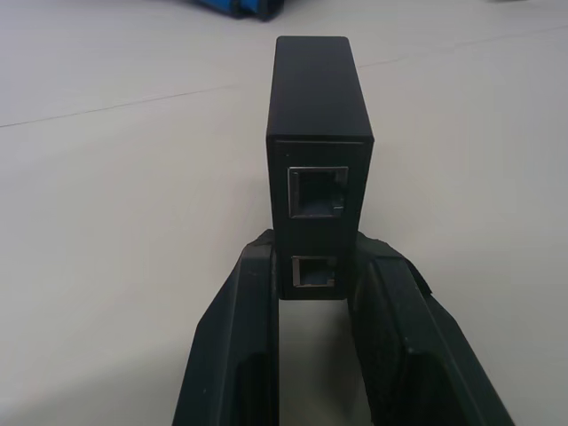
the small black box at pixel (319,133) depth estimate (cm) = 7
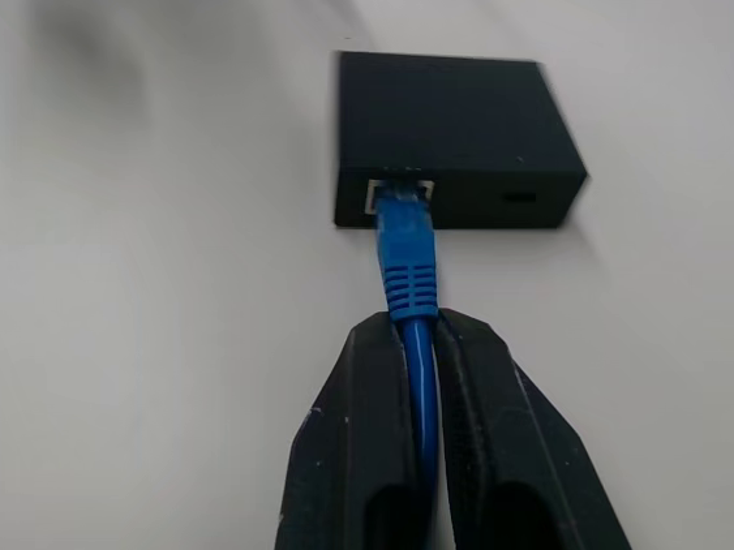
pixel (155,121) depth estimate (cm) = 14
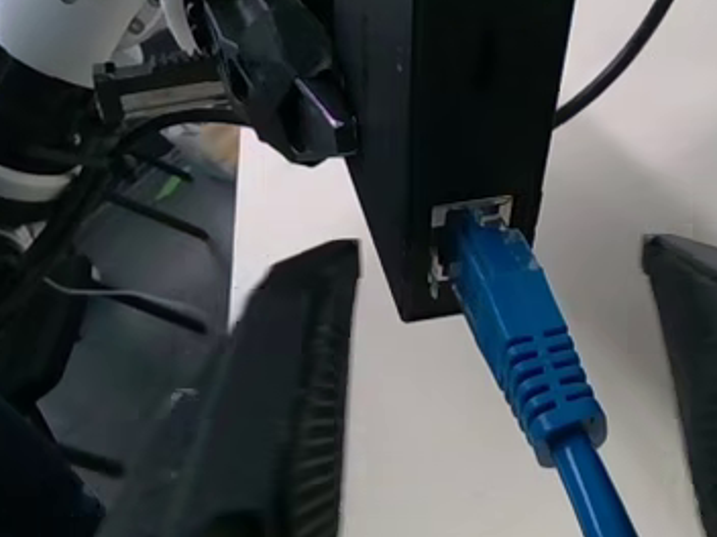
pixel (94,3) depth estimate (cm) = 25
